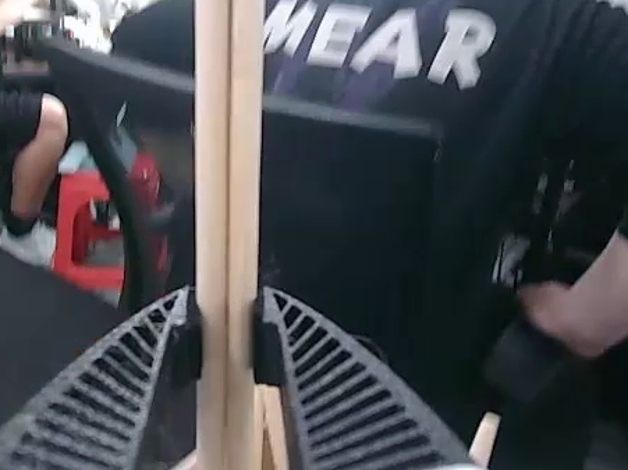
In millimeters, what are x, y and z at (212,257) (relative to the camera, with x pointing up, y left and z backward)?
(-5, 22, -135)

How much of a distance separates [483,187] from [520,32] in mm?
128

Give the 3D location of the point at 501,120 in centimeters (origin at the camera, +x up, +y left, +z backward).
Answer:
(9.3, -15.1, -52.0)

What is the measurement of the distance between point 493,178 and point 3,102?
118.6 cm

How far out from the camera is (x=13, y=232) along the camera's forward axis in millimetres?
1472

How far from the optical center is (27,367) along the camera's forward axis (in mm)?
457

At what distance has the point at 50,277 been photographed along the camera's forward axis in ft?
1.843

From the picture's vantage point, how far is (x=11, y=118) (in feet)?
4.415

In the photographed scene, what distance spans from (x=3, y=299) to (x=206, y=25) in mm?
477

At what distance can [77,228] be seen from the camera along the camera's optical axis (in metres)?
1.417

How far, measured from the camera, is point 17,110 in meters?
1.352

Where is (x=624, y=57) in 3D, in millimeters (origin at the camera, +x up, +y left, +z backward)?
(133, -231, -485)

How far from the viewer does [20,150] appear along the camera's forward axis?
139.0 cm

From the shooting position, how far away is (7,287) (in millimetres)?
541

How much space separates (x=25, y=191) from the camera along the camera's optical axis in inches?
56.01
